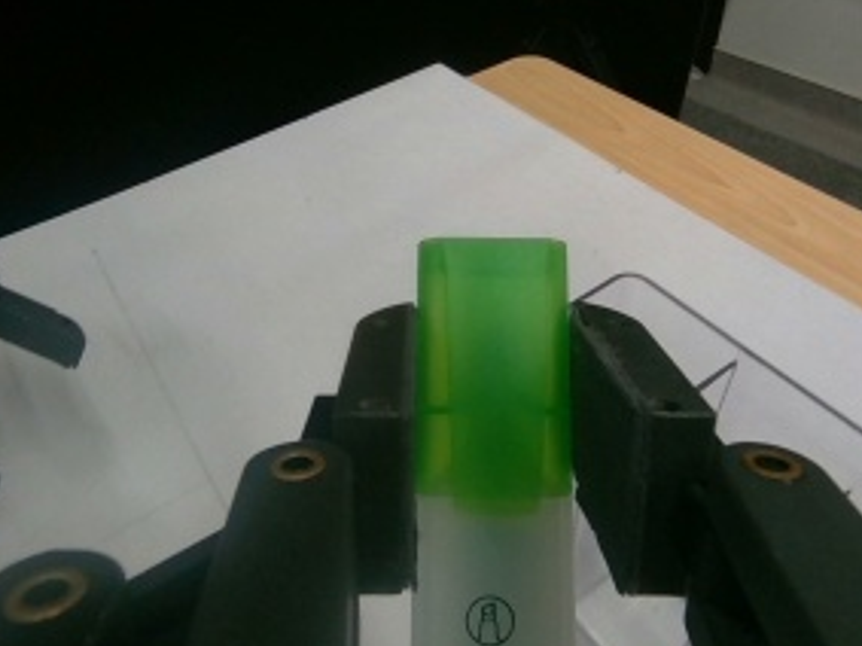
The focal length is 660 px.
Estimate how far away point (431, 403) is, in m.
0.08
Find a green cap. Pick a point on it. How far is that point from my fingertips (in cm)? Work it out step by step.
Where the fingertips would meet: at (486, 373), depth ≈ 11.2 cm
Green cap: at (491, 281), depth ≈ 8.7 cm
Ahead = object depth - fingertip depth = 8.7 - 11.2 = -2.5 cm
Right of the fingertips ≈ -0.1 cm
Down from the fingertips ≈ -1.4 cm
Total distance = √(ahead² + right² + down²) = √((-2.5)² + (-0.1)² + (-1.4)²) = 2.9 cm
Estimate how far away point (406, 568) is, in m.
0.07
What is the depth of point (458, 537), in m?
0.08
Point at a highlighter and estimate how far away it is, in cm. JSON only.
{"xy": [491, 412], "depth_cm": 8.1}
